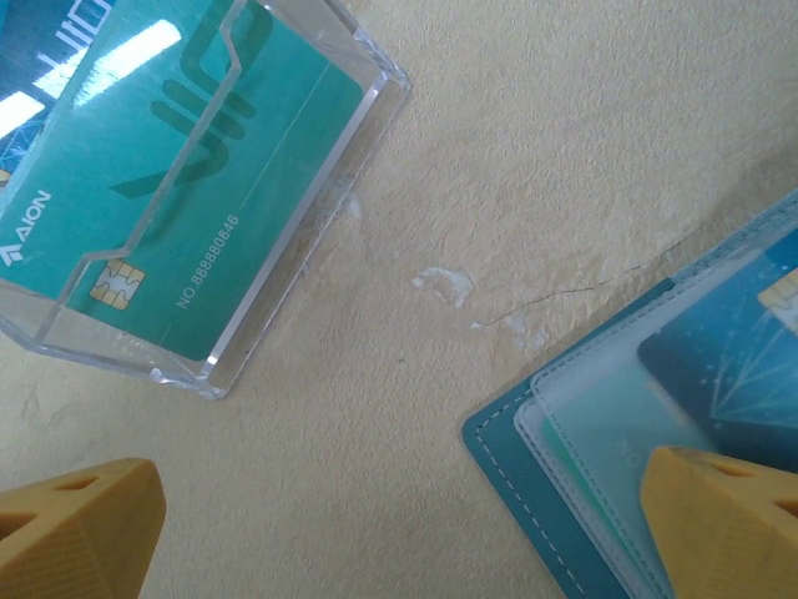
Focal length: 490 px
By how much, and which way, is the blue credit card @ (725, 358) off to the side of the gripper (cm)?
right: 6.2 cm
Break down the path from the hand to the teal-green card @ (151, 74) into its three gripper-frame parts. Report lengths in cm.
left: 5.7 cm, up: 6.9 cm, forward: 5.2 cm
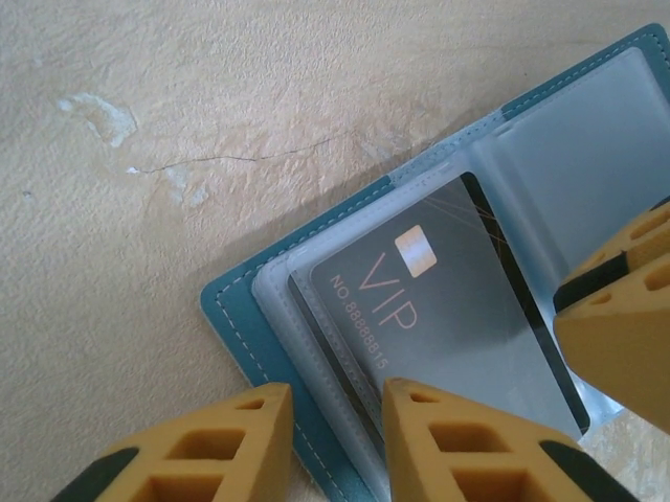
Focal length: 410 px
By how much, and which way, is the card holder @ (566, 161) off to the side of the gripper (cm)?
right: 7.0 cm
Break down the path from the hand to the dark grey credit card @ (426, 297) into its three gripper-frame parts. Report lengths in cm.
right: 2.3 cm, up: 1.5 cm, forward: 1.9 cm
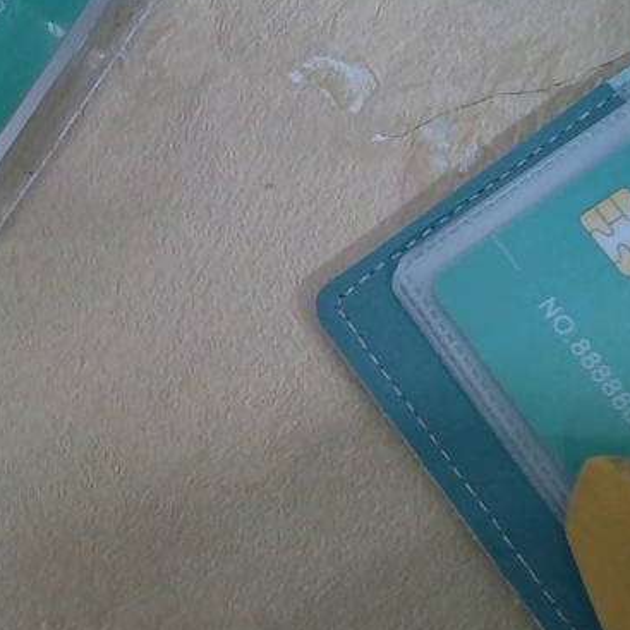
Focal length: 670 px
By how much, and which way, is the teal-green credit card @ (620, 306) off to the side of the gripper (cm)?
right: 5.5 cm
